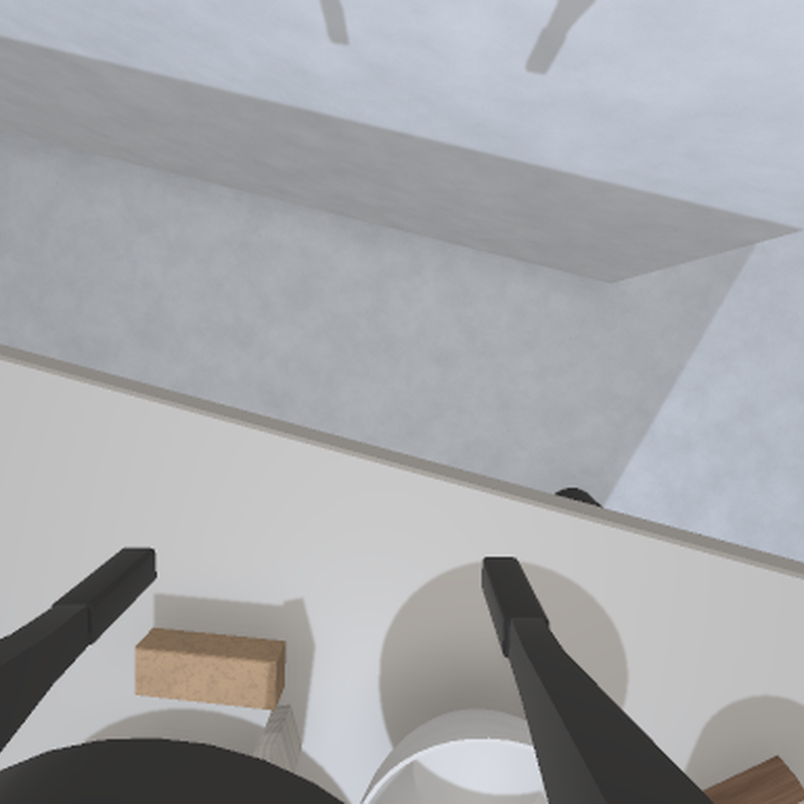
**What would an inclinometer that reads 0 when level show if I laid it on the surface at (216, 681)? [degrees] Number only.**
0

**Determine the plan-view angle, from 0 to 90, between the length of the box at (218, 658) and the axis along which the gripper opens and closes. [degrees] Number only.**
2

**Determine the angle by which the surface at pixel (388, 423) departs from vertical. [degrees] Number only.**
90

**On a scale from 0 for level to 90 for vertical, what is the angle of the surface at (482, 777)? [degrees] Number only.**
0

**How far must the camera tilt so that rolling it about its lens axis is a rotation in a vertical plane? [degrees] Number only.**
82

